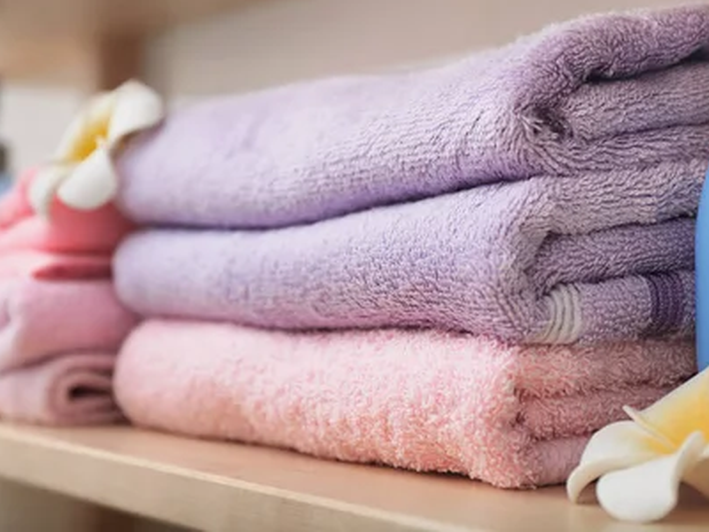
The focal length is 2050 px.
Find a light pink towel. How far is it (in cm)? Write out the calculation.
Pixel: (392, 396)
Opposite edges: (116, 380), (679, 380)
Apparent size = 679 - 116 = 563 px
True size ≈ 20.2 cm
Depth = focal length · true size / apparent size = 2050 · 20.2 / 563 = 73.6 cm
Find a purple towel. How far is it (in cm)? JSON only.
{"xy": [467, 121], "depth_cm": 70.8}
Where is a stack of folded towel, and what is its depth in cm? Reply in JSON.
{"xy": [440, 245], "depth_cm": 71.1}
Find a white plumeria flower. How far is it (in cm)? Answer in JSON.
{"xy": [697, 437], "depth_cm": 62.2}
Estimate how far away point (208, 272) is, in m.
0.84
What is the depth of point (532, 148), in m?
0.69
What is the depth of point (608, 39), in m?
0.71
